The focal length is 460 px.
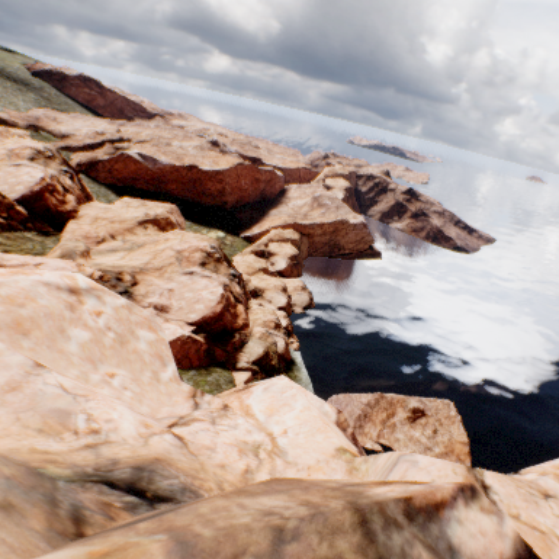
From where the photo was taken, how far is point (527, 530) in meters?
8.37

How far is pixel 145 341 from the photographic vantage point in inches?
634

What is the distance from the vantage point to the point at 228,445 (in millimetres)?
11721

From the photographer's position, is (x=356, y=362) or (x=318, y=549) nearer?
(x=318, y=549)

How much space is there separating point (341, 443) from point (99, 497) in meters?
7.29

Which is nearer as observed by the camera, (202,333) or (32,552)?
(32,552)

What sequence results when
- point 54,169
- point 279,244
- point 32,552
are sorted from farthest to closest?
1. point 279,244
2. point 54,169
3. point 32,552

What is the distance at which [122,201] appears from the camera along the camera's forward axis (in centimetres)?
6545

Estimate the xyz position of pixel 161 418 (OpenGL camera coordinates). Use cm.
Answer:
(-331, -405, -1334)

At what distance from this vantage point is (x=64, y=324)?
1402 cm

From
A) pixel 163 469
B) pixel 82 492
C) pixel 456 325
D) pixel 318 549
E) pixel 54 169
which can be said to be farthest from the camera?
pixel 456 325

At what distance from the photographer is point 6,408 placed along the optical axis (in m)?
9.72

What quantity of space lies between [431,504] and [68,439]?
7763 millimetres

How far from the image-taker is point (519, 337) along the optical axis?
221 ft

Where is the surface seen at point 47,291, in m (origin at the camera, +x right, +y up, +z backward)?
(-6.93, -0.45, -14.81)

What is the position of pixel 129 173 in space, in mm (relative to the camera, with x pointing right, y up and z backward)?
(-22618, 15836, -76278)

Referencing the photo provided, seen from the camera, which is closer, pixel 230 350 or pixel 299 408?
pixel 299 408

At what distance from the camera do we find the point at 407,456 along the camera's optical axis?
34.0 feet

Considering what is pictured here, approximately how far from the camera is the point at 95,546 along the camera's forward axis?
3.91 m

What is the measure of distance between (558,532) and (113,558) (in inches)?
355

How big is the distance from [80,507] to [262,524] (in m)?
3.17

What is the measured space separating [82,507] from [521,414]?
175 ft

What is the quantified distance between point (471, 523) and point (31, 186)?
57.4 metres
